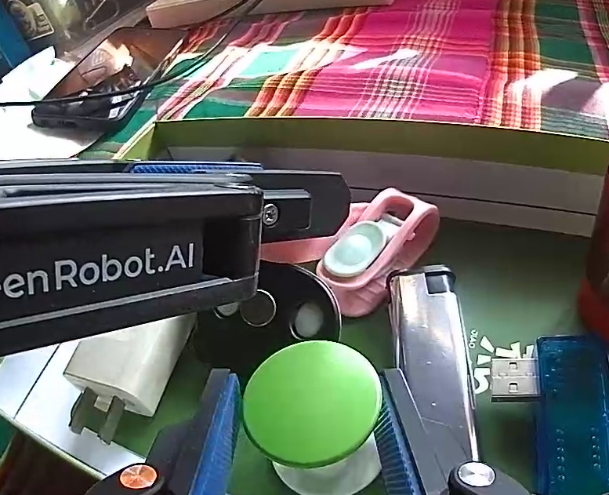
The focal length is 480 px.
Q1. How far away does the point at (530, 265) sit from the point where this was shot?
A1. 0.156 metres from the camera.

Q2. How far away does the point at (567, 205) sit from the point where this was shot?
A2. 0.161 metres from the camera.

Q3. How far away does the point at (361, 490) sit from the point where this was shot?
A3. 0.119 metres from the camera.

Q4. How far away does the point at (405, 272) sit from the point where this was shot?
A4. 0.152 metres from the camera.

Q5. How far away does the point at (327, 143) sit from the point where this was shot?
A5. 0.190 metres from the camera.

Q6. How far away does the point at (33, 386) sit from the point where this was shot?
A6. 0.165 metres from the camera.

